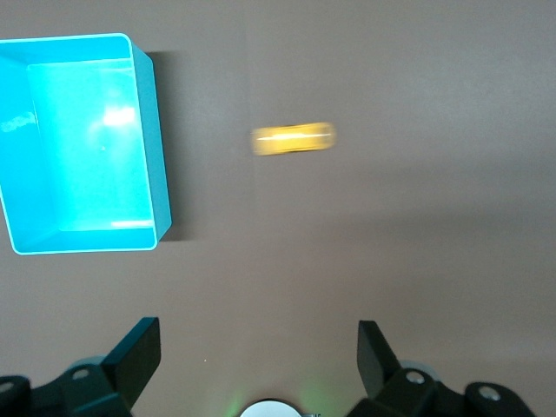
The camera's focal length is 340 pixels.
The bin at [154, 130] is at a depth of 56.0 cm.
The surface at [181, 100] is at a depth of 57.9 cm.
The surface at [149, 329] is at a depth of 13.8 cm.
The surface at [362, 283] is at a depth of 64.9 cm.
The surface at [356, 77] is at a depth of 56.5 cm.
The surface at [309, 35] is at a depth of 55.2 cm.
